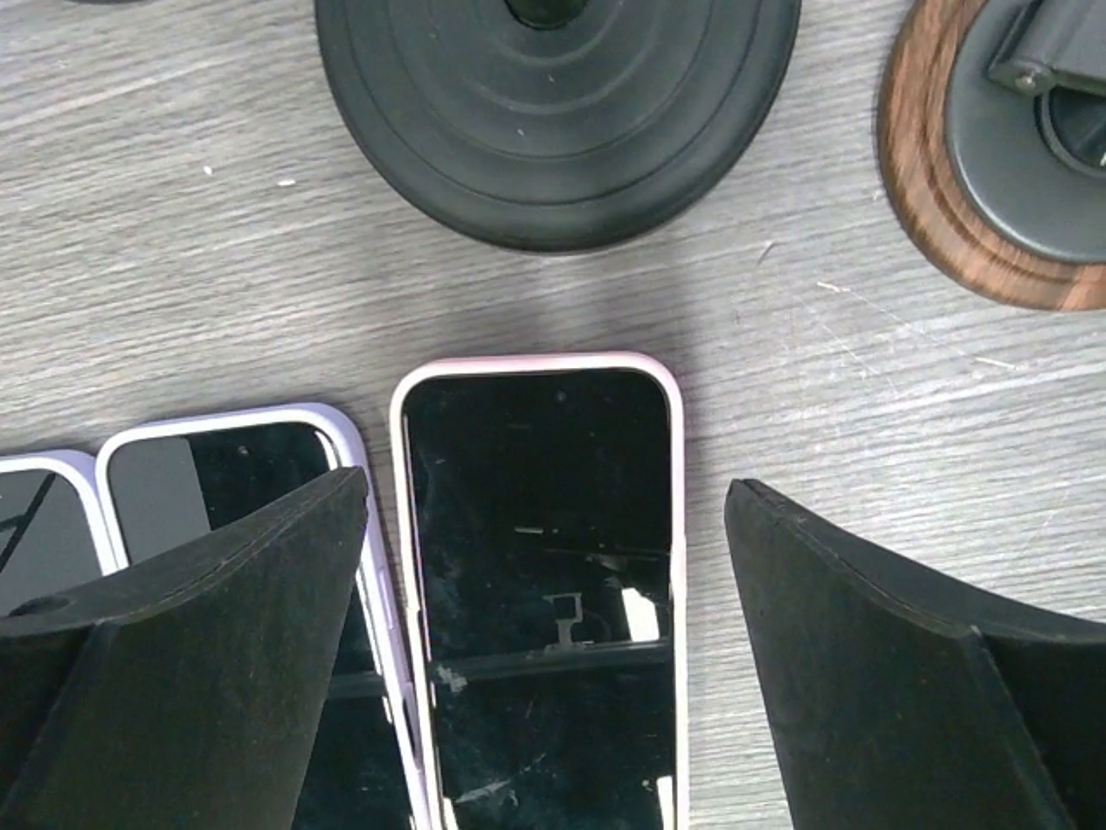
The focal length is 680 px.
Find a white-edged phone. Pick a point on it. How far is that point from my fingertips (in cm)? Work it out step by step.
Where the fingertips would meet: pixel (543, 496), depth ≈ 14.9 cm
White-edged phone: pixel (540, 466), depth ≈ 17.3 cm
Ahead = object depth - fingertip depth = 17.3 - 14.9 = 2.4 cm
Right of the fingertips ≈ -0.1 cm
Down from the fingertips ≈ -0.5 cm
Straight-line distance = √(ahead² + right² + down²) = √(2.4² + (-0.1)² + (-0.5)²) = 2.5 cm
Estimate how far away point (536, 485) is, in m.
0.17
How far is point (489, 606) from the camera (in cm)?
18.1
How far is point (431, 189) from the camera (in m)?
0.16
